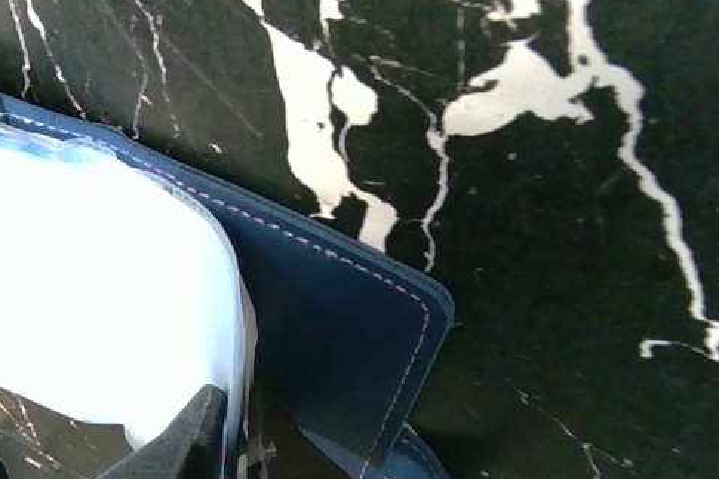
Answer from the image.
[request] How much do the fingers need to go left or right to get in line with the card holder located at (355, 315)?
[reply] Right by 24 mm.
